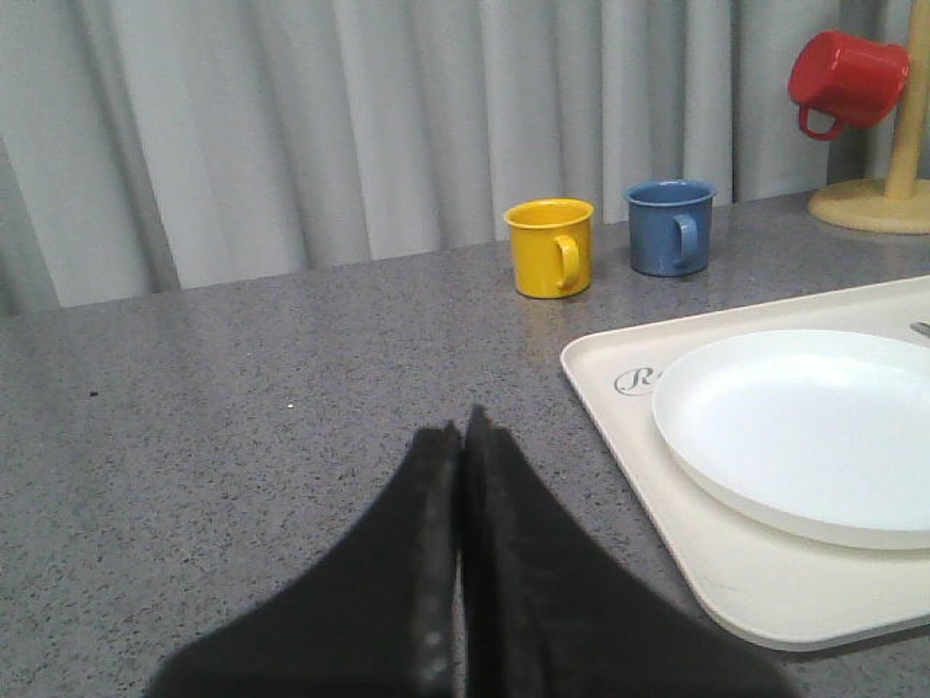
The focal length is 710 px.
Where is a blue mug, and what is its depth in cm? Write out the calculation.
Position in the image: (670, 211)
Endpoints: (629, 227), (709, 227)
Span in pixels = 709 - 629 = 80 px
True span ~ 6.8 cm
Depth = focal length * true span / span in pixels = 710 * 6.8 / 80 = 60.4 cm
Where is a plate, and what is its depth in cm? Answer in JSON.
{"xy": [799, 425], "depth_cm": 40.8}
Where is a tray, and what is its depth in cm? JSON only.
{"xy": [782, 589], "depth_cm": 30.6}
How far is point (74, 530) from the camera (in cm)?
40.0
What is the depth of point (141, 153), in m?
0.705
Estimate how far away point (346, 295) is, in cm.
68.6
